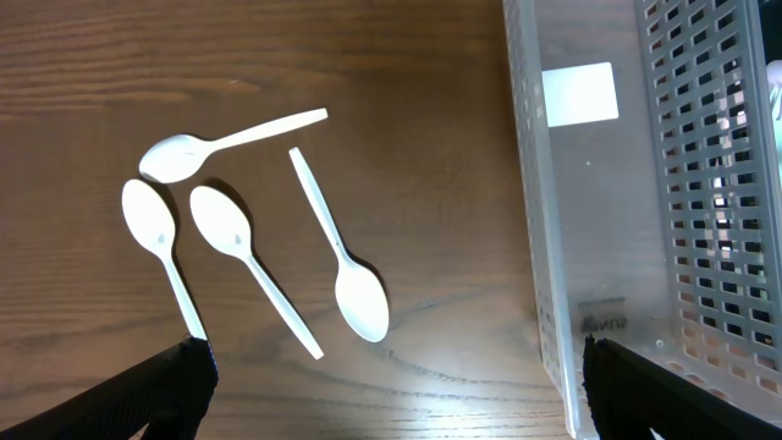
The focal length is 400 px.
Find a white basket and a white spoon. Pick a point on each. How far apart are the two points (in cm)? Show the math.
White basket: pixel (653, 197), depth: about 30.7 cm
White spoon: pixel (148, 214), depth: about 32.7 cm
Gap in the image plane: about 40.6 cm
Depth gap = 32.7 - 30.7 = 2.0 cm
Total distance = sqrt(gap in the image plane^2 + depth gap^2) = sqrt(40.6^2 + 2.0^2) = 40.6 cm
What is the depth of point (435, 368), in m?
0.318
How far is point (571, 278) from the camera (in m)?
0.311
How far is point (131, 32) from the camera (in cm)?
33.8
